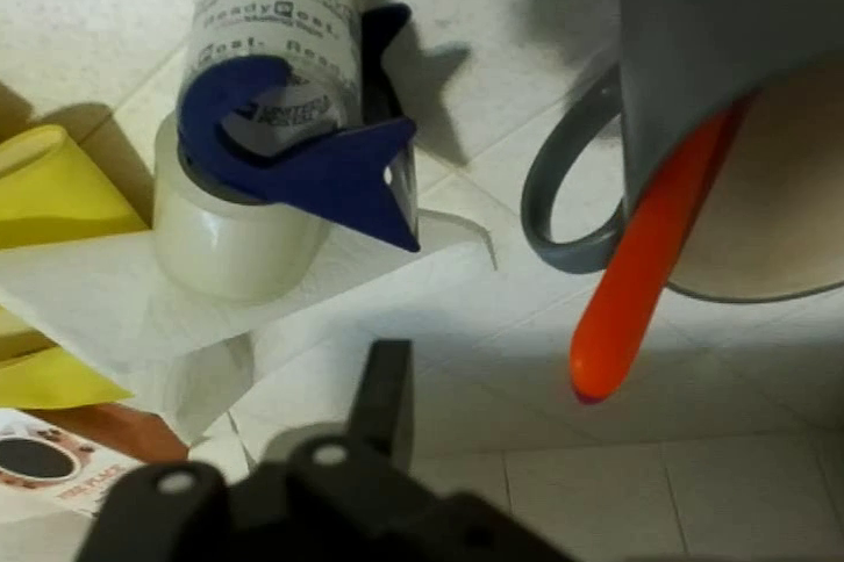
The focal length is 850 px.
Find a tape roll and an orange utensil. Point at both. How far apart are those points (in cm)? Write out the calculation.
Tape roll: pixel (278, 1), depth ~ 23.6 cm
Orange utensil: pixel (624, 301), depth ~ 19.6 cm
Offset across the image ~ 12.1 cm
Depth offset = 23.6 - 19.6 = 4.0 cm
Total distance = sqrt(offset across the image**2 + depth offset**2) = sqrt(12.1**2 + 4.0**2) = 12.7 cm
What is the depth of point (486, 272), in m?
0.40
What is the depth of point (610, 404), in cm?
52.4
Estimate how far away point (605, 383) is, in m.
0.19
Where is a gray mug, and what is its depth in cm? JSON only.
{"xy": [779, 19], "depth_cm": 19.1}
